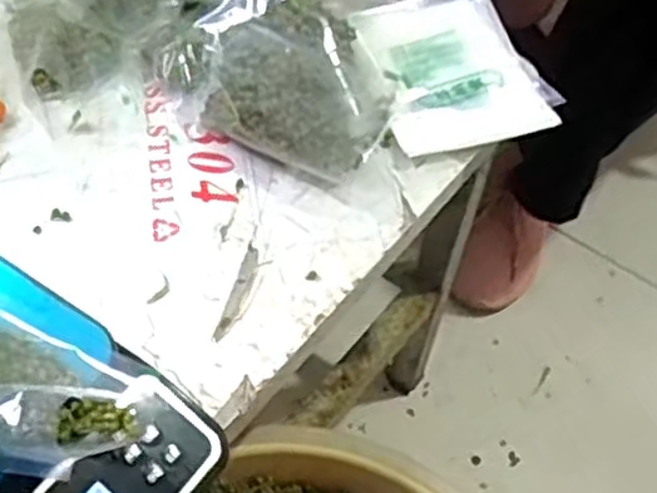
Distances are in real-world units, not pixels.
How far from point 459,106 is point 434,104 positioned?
1.7 cm

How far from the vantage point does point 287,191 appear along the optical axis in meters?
0.59

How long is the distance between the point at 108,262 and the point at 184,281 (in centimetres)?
5.2

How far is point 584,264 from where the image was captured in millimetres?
1139

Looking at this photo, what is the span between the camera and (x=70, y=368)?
41.6cm

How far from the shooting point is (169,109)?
24.58 inches

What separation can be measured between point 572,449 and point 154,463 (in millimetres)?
653

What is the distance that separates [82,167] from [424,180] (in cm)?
23.1

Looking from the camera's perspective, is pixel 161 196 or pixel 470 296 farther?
pixel 470 296

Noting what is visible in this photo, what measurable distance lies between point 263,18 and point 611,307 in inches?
26.38

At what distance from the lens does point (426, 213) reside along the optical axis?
1.923ft

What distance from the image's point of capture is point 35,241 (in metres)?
0.55

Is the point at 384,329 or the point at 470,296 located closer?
the point at 384,329

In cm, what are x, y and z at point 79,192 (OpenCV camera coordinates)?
(-16.7, -3.6, 57.6)

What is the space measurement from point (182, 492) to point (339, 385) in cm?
34.4

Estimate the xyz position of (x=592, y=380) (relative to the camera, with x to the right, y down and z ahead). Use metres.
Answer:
(0.301, 0.156, 1.028)

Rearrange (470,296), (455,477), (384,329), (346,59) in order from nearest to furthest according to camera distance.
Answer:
(346,59) < (384,329) < (455,477) < (470,296)

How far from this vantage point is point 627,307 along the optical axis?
110.2 centimetres

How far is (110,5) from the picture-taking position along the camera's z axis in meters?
0.65

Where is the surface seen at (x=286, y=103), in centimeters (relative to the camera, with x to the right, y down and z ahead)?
(-2.8, -9.1, 57.5)

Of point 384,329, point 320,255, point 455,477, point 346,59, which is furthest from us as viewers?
point 455,477

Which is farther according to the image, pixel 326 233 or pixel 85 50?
pixel 85 50

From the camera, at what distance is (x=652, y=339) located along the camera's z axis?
1.08 m
